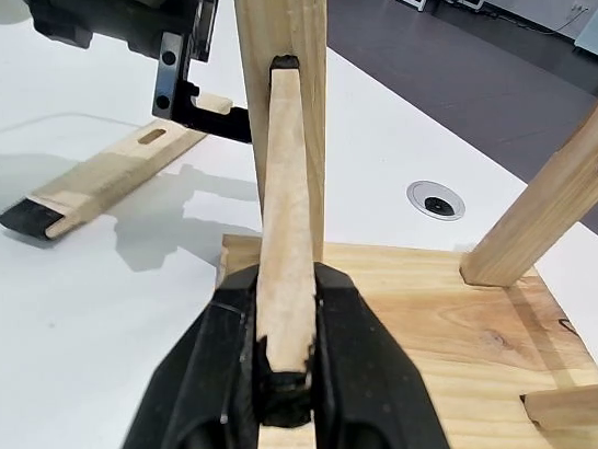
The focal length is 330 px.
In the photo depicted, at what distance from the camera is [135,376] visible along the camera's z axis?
0.169 meters

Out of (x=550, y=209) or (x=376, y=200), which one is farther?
(x=376, y=200)

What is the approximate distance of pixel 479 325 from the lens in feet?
0.700

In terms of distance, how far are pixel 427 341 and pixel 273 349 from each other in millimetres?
166

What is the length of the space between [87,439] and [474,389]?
0.659 feet

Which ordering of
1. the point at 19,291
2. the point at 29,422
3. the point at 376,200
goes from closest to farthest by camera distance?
the point at 29,422 → the point at 19,291 → the point at 376,200

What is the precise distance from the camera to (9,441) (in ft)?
0.450

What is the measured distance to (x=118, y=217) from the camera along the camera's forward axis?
0.245 m

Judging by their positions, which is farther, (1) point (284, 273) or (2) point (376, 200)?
(2) point (376, 200)

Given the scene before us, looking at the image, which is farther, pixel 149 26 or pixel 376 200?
pixel 376 200

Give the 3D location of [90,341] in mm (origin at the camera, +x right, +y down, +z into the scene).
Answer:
(-116, 65, 177)

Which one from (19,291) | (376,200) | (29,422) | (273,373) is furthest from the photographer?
(376,200)

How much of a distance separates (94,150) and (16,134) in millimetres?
67

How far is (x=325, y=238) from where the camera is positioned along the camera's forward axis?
271 mm

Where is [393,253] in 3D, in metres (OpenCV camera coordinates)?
(0.070, 0.022, 0.247)

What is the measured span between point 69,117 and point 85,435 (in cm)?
29.1

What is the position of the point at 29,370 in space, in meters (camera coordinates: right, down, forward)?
(-0.138, 0.074, 0.160)

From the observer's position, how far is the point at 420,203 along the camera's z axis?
1.081 ft

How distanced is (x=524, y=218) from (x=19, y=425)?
0.958 feet

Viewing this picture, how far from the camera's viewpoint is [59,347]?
0.171 metres

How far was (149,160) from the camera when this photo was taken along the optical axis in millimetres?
274

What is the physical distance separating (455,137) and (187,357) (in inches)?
18.08

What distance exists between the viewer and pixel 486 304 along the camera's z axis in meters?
0.226
